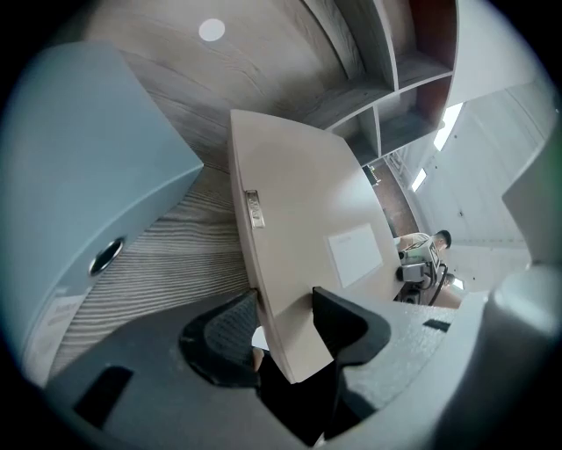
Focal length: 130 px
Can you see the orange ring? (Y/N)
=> N.
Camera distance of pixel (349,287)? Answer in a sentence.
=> The camera is 4.5 in from pixel (349,287).
